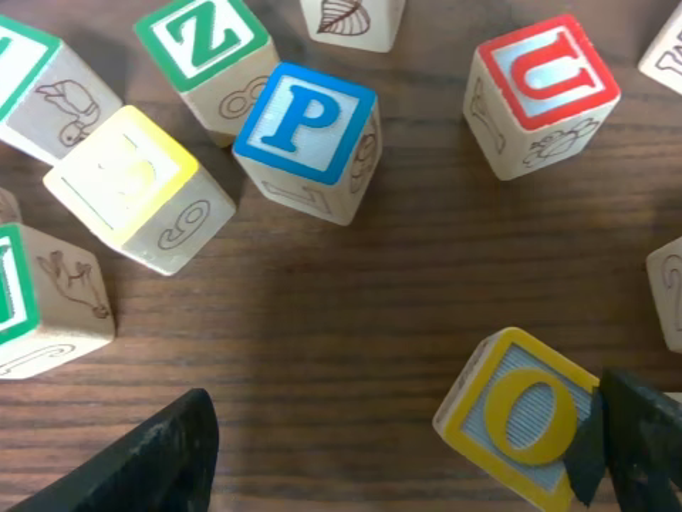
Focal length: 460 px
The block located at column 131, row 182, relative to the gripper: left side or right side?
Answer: I'd say left.
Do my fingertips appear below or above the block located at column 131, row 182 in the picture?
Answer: The fingertips appear below the block located at column 131, row 182 in the picture.
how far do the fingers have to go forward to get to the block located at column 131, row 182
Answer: 1.6 in from the fingertips.
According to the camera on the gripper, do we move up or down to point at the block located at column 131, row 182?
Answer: The answer is up.
